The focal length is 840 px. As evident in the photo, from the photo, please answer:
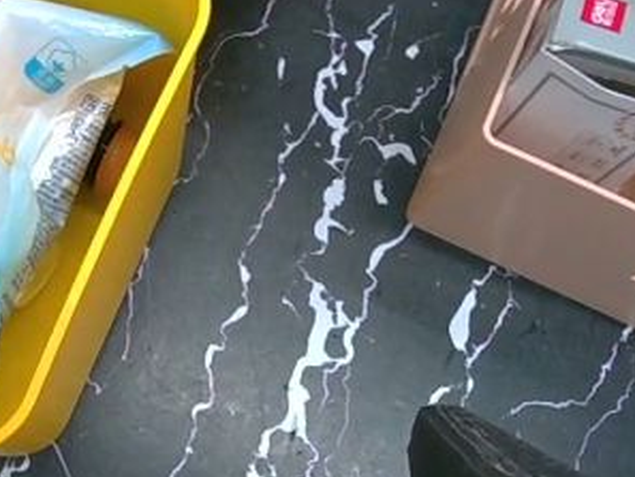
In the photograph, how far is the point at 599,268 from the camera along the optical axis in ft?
1.097

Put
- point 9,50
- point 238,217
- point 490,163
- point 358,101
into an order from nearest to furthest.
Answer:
point 9,50, point 490,163, point 238,217, point 358,101

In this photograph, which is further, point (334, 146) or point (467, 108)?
point (334, 146)

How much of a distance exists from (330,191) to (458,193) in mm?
61

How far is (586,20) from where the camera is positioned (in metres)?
0.265

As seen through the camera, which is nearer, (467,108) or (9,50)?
(9,50)

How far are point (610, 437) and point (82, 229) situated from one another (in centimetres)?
23.1

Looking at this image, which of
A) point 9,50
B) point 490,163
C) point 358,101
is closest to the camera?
point 9,50

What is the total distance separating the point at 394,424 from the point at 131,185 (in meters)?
0.168

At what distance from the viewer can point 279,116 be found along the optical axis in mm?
368

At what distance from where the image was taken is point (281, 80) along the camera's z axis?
37.3 centimetres

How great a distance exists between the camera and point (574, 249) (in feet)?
1.073

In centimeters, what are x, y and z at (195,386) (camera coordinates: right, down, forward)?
(-4.8, 5.9, 32.9)

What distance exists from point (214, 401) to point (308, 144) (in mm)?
117

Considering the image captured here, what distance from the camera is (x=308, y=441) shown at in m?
0.331

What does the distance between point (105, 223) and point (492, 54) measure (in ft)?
0.588

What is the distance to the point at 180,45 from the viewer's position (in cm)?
26.2

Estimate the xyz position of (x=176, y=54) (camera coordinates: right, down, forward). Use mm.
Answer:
(-44, -57, 266)

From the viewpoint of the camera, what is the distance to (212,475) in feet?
1.050

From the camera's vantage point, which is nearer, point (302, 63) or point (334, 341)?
point (334, 341)

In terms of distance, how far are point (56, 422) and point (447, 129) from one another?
0.195 meters

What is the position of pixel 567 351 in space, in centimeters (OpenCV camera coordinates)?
(10.3, 4.8, 36.2)

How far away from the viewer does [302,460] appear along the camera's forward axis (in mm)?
329
